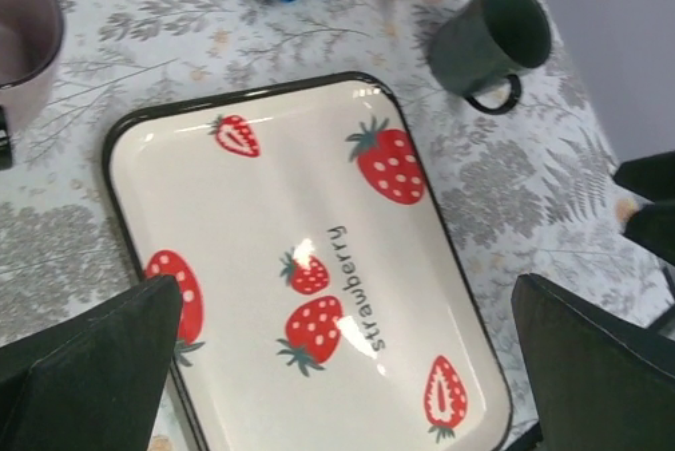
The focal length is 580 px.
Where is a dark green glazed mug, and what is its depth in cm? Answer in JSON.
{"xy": [491, 46], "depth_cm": 50.8}
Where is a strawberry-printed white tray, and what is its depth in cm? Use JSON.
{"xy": [341, 387], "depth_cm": 44.9}
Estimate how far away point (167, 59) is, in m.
0.443
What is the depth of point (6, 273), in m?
0.356
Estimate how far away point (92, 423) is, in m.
0.098
